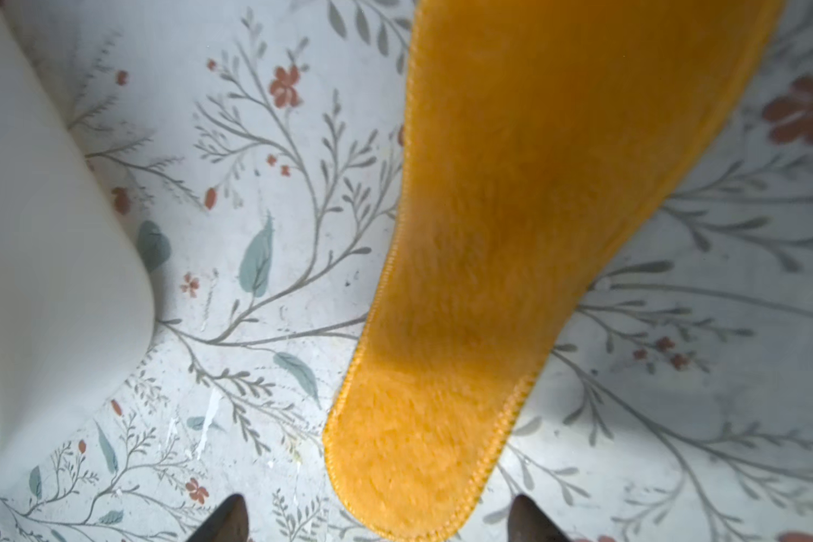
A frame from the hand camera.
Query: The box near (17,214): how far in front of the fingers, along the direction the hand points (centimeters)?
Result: Around 5.2 cm forward.
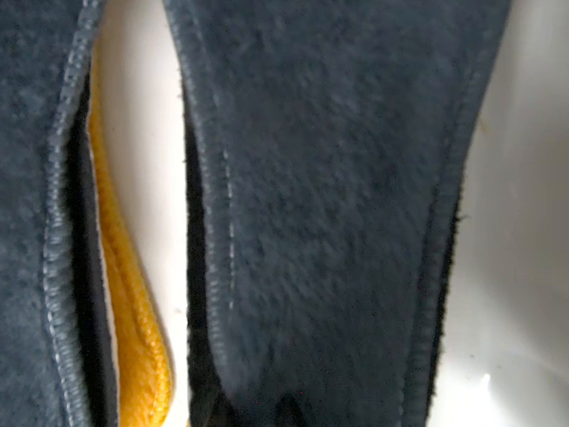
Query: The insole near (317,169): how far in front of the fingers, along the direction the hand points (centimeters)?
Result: Around 0.7 cm forward.
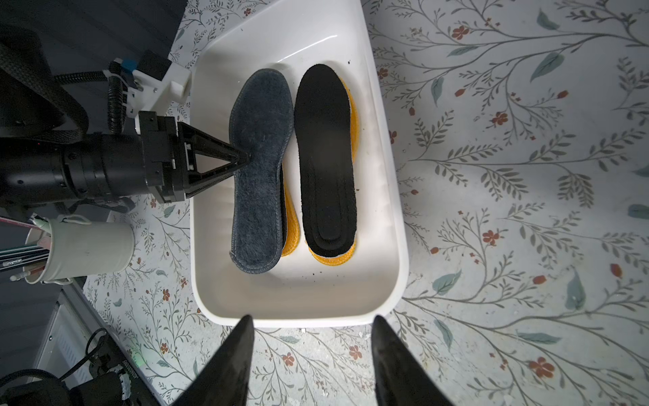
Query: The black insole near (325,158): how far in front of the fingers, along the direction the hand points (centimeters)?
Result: Around 20.5 cm forward.
